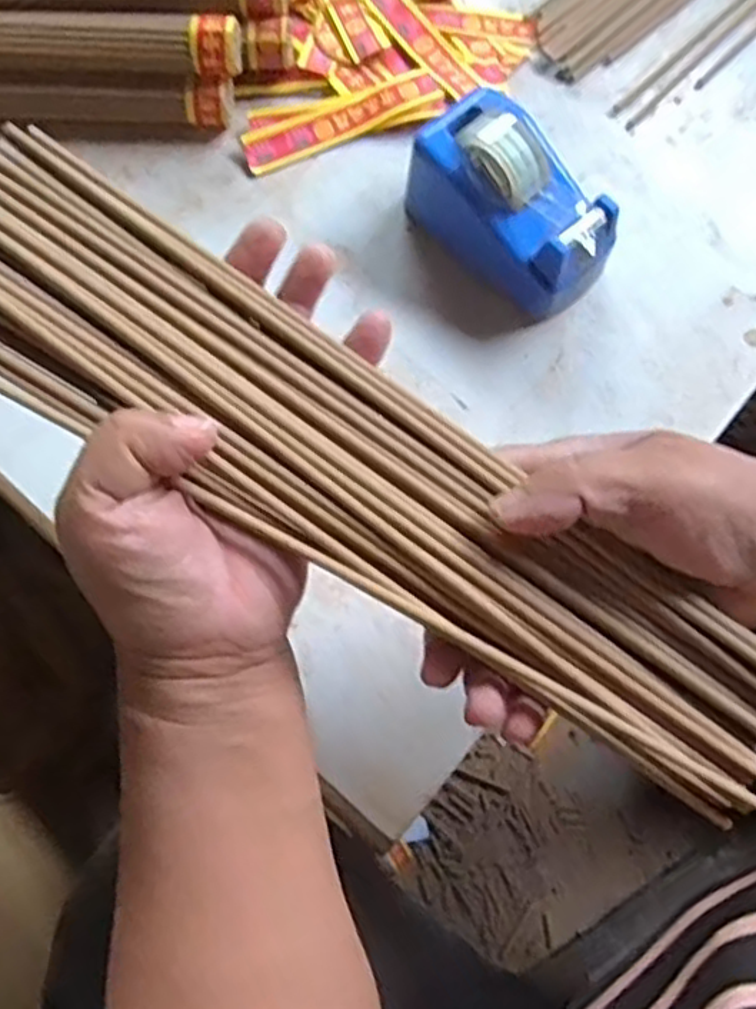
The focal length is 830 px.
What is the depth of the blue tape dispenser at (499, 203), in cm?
39.2
